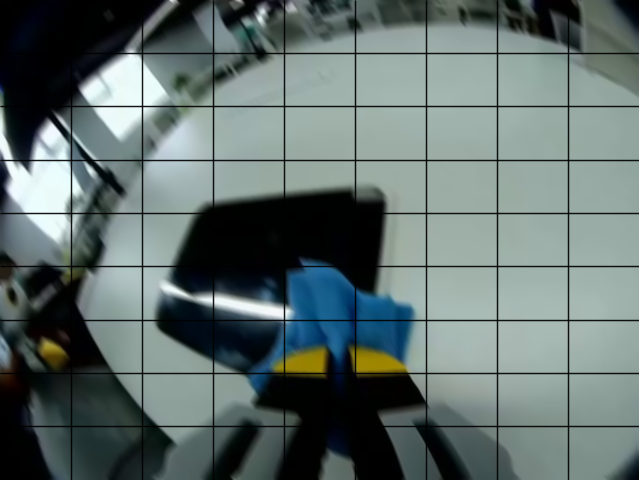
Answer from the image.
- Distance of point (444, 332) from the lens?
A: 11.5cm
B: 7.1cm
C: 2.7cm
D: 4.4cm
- A
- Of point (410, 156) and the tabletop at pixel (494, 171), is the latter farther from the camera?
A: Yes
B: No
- B
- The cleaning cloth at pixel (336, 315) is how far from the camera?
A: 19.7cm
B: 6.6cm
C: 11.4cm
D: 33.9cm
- C
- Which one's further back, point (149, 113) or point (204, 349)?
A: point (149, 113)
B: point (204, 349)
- A
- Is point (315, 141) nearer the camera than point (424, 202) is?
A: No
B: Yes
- A
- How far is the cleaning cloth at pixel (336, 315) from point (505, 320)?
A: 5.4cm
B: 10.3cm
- B
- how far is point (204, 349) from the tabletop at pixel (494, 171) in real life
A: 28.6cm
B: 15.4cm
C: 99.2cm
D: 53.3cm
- A
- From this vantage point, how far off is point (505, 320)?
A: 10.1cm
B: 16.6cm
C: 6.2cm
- A
